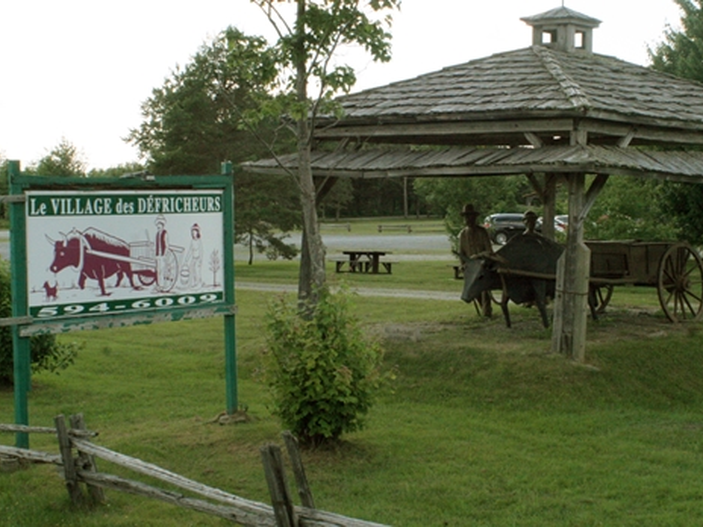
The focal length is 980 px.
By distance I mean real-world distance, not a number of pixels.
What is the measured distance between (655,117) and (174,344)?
8061 millimetres

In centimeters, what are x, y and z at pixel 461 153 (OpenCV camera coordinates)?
(146, -146, 1299)

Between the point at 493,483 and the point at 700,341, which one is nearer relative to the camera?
the point at 493,483

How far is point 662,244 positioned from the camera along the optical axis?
13.9m

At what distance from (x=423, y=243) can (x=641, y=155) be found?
34778 mm

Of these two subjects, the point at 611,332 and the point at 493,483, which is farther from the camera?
the point at 611,332

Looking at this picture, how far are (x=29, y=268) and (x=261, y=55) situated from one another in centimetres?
344

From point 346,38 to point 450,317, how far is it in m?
6.55

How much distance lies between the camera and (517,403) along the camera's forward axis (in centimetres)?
1099

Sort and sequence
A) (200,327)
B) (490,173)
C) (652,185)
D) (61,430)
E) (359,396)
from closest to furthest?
(61,430) < (359,396) < (490,173) < (200,327) < (652,185)

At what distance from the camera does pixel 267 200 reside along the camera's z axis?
1285 inches

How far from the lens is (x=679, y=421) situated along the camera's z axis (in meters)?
10.3

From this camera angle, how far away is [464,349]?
41.2 ft

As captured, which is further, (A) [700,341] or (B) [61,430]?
(A) [700,341]

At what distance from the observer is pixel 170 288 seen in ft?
30.9

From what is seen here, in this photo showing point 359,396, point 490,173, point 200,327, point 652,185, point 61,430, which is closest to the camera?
point 61,430

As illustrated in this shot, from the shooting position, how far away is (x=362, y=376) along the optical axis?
846cm

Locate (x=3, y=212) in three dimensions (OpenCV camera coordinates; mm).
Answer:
(-25018, -3655, 71917)

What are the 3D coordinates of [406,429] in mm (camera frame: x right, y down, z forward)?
(553, 1657, 9806)

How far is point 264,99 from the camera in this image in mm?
11136

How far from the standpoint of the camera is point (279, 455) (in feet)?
18.9

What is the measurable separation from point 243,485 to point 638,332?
7542 millimetres

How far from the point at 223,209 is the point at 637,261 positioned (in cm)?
643
